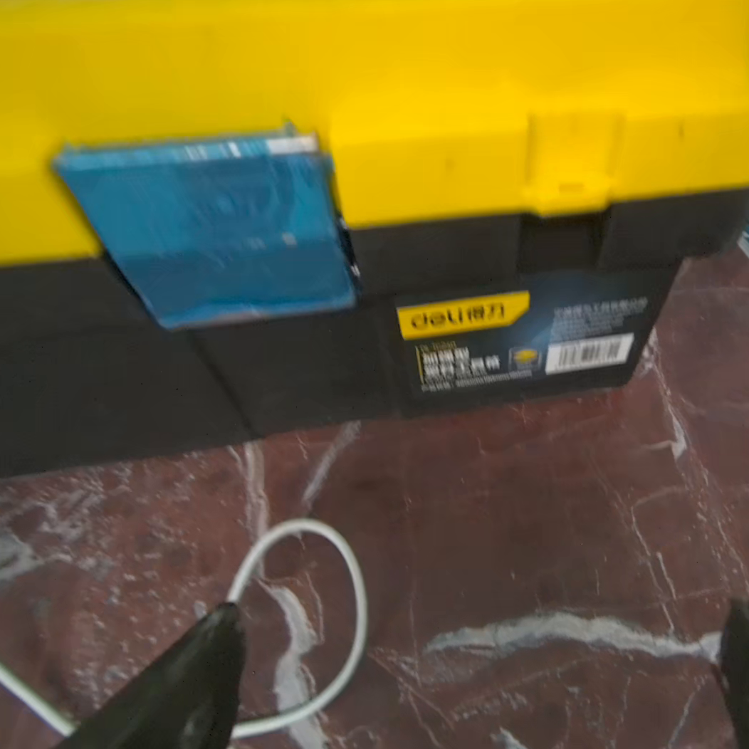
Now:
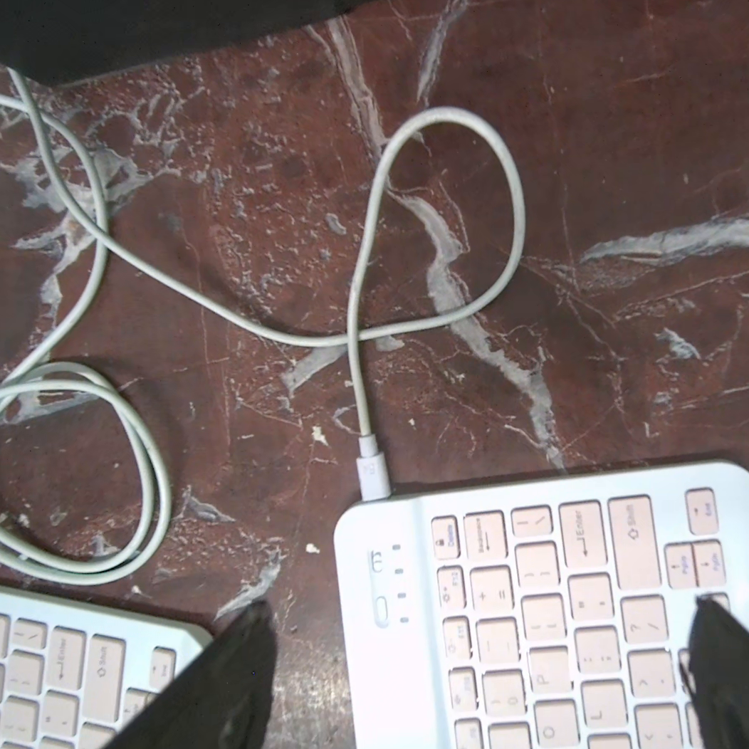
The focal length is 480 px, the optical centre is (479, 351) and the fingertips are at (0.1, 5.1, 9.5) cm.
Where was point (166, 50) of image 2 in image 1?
[104, 458]
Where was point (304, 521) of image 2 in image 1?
out of view
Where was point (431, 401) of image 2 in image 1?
out of view
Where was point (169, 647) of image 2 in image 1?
out of view
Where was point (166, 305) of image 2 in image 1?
out of view
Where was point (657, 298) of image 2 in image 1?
[492, 693]
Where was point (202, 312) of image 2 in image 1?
[22, 713]
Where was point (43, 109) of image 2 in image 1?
out of view
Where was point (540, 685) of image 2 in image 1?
out of view
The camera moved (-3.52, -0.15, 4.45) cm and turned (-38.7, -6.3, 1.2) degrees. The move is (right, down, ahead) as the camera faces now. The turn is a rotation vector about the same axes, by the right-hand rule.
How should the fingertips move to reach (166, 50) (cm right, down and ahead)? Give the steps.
Same point in image 1: (104, 458)
Lens distortion: small, but non-square pixels can throw off triangulation
Depth by eye ≈ 18.4 cm
Right of the camera ≈ -12.0 cm
Down from the camera ≈ -10.8 cm
Offset = (right, down, depth) − fingertips = (-12.0, -10.8, 18.4) − (0.1, 5.1, 9.5) = (-12.1, -15.9, 8.9) cm
Would closing now pinch that exact spot? no
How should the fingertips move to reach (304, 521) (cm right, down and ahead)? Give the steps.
Same point in image 1: out of view, so can't triangulate
Depth by eye ≈ 18.4 cm
Right of the camera ≈ -6.7 cm
Down from the camera ≈ 6.1 cm
Offset = (right, down, depth) − fingertips = (-6.7, 6.1, 18.4) − (0.1, 5.1, 9.5) = (-6.8, 1.0, 8.9) cm
Would closing now pinch that exact spot? no
